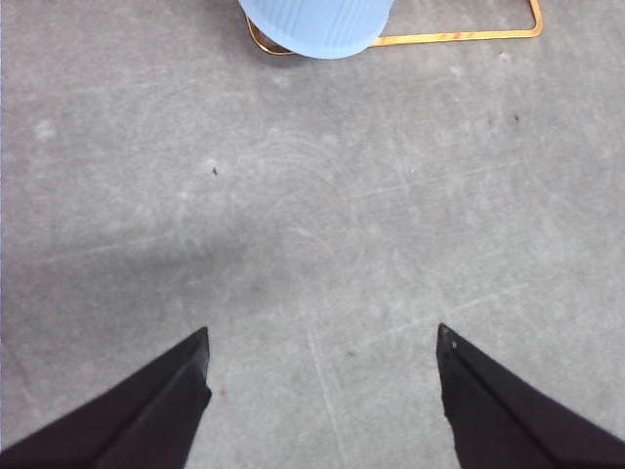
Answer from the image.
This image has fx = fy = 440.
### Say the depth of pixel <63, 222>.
approximately 21.1 cm

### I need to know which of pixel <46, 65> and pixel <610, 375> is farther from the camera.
pixel <610, 375>

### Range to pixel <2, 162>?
approximately 20.8 cm

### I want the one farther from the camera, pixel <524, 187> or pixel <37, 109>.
pixel <524, 187>

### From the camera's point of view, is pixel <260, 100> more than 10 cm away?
yes

